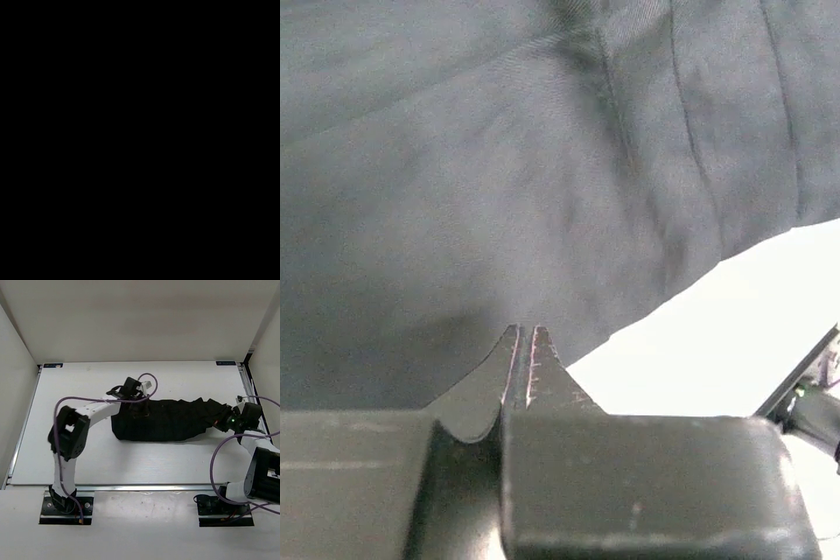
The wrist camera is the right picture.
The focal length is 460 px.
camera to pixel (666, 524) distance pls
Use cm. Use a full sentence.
The camera sees pixel (666, 524) at a depth of 3.0 centimeters.

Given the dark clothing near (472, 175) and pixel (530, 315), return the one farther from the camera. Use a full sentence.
Of the dark clothing near (472, 175) and pixel (530, 315), the one sitting further away is pixel (530, 315).

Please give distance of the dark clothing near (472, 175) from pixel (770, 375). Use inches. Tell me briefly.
Straight-line distance, the dark clothing near (472, 175) to pixel (770, 375): 15.2 inches.

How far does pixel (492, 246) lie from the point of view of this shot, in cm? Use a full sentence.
From the viewpoint of this photo, pixel (492, 246) is 18.7 centimeters away.

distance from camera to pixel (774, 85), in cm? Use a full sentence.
From where the picture was taken, pixel (774, 85) is about 25.7 centimeters away.

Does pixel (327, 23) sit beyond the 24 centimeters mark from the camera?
No.

